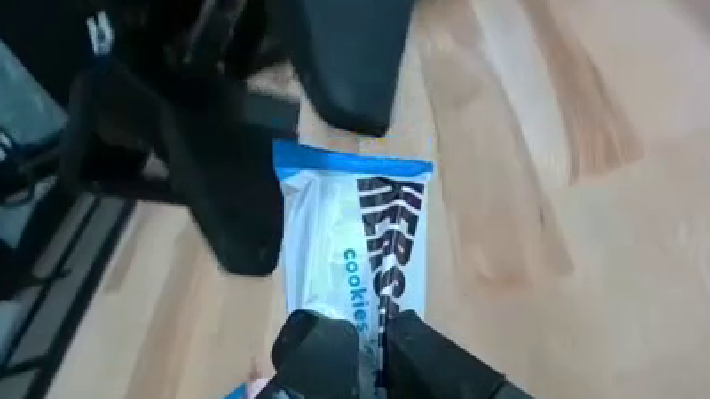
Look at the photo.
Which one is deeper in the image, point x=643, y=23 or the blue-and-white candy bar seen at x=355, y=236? Point x=643, y=23.
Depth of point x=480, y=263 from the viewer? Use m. Roughly 0.234 metres.
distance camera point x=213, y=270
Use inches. Roughly 12.5 inches.
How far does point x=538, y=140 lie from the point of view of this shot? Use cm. Roughly 27.5 centimetres.
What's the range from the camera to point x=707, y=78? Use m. Roughly 0.256 metres.
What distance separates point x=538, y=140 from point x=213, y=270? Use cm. Roughly 18.1 centimetres.
